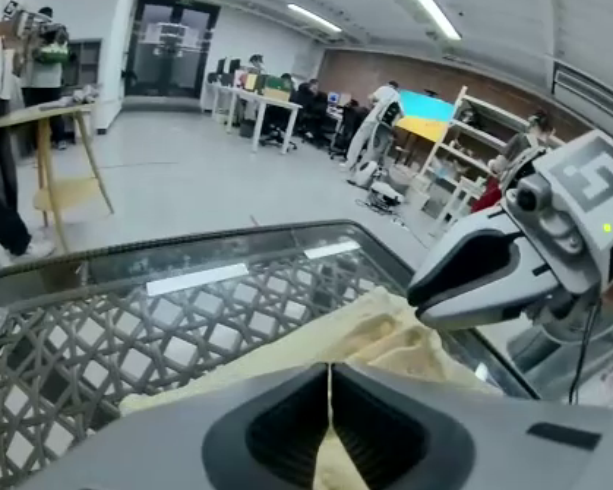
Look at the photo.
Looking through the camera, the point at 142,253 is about 0.24 m away.
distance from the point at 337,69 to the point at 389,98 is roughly 2.97 m
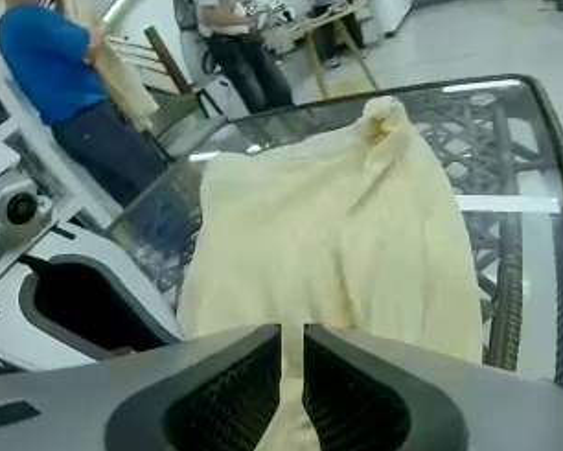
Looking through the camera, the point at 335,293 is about 0.18 m away.
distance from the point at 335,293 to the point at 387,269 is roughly 0.04 m
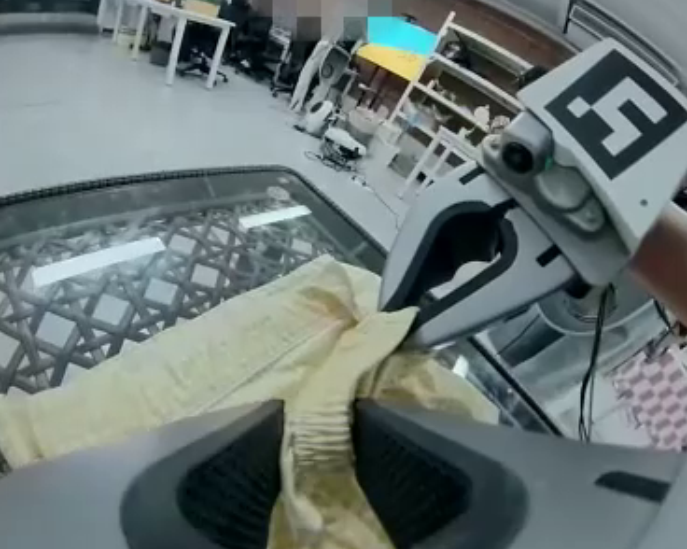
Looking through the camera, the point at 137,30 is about 2.12 m away.
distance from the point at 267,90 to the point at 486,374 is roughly 4.17 m
